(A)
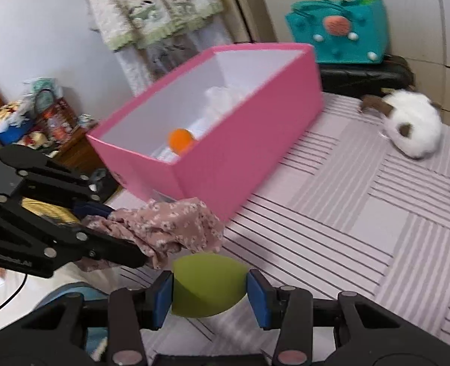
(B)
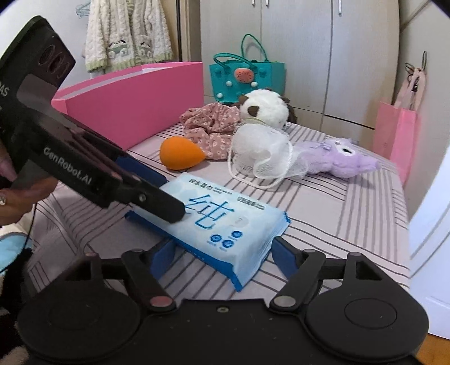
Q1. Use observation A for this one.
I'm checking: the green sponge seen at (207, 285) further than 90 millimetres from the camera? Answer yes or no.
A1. yes

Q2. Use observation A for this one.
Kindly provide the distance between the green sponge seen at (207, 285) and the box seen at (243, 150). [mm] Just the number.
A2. 187

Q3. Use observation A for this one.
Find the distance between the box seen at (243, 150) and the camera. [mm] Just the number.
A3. 297

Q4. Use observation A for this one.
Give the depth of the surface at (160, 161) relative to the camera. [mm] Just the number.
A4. 234

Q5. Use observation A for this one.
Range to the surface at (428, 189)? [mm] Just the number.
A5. 255

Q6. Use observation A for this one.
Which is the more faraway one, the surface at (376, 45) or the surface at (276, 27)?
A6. surface at (276, 27)

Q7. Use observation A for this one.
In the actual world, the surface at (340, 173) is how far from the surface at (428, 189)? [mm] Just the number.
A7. 110

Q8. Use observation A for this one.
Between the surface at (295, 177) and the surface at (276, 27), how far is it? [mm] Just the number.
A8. 990

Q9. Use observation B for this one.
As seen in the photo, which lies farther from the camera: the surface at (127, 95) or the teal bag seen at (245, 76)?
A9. teal bag seen at (245, 76)

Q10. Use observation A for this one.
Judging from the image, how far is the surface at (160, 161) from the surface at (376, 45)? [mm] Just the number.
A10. 827

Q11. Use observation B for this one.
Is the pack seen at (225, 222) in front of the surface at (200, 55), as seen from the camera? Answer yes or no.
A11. yes

